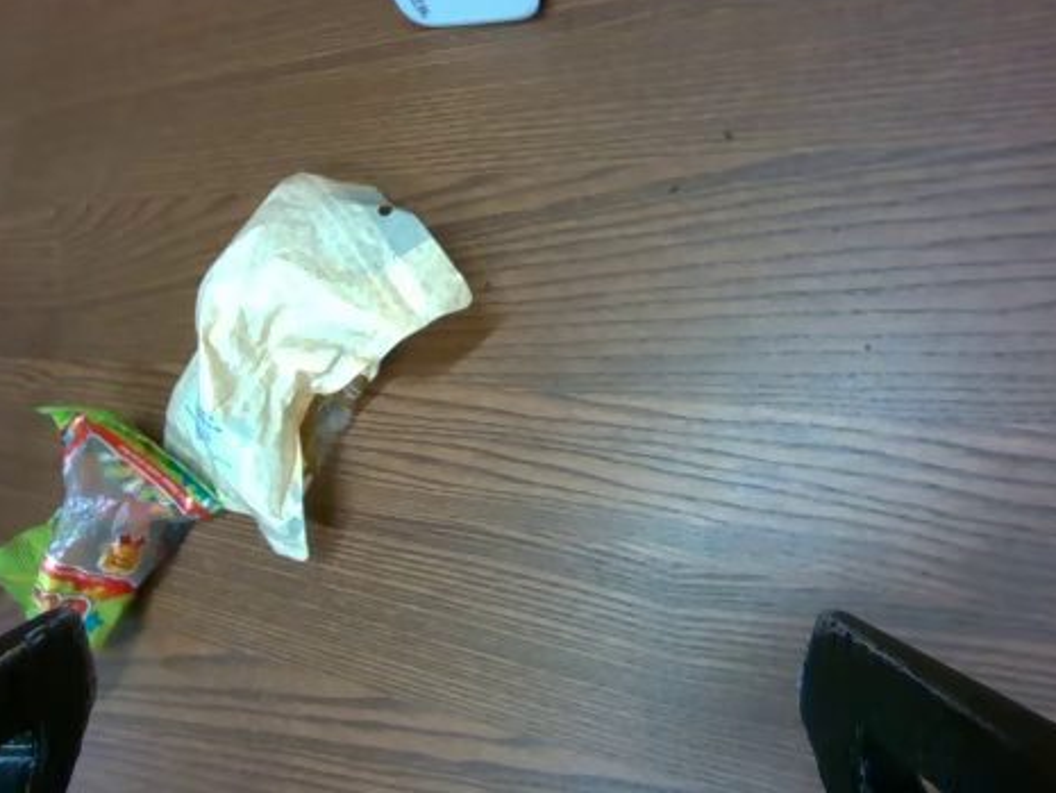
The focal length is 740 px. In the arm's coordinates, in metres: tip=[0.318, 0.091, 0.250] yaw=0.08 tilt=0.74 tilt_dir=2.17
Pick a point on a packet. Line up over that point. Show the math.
Packet: pixel (78, 562)
Where the gripper would land: (687, 566)
Offset right in the image ≈ -0.320 m
Offset up in the image ≈ -0.005 m
Image right, in the arm's axes = (cos(yaw), sin(yaw)) = (cos(0.08), sin(0.08)) = (0.997, 0.080)
Image up, in the arm's axes = (-sin(yaw), cos(yaw)) = (-0.080, 0.997)
Move = offset right × image right + offset up × image up = -0.320 × (0.997, 0.080) + (-0.005) × (-0.080, 0.997) = (-0.319, -0.031) m
Goal = tip + move = (0.318, 0.091) + (-0.319, -0.031) = (-0.001, 0.060) m
Length of the move = √((-0.319)² + (-0.031)²) = 0.321 m
Lined up to begin with (within 0.02 m)? 0.321 ≥ 0.02, so no
